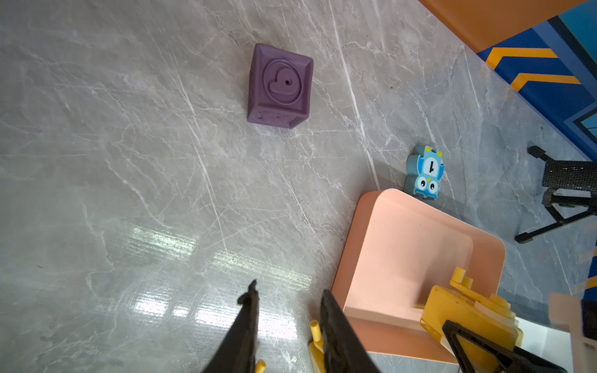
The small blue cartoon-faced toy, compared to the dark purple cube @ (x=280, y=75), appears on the right side in the image.
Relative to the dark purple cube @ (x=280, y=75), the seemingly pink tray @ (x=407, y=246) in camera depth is farther.
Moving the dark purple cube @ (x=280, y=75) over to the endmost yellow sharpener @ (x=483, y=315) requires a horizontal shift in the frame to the right.
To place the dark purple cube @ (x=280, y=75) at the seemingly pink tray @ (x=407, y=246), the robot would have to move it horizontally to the right in the image.
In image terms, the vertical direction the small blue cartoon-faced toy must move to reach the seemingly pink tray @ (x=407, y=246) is down.
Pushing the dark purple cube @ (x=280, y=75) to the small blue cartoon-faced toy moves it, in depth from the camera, farther
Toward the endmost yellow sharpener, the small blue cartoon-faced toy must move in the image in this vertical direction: down.
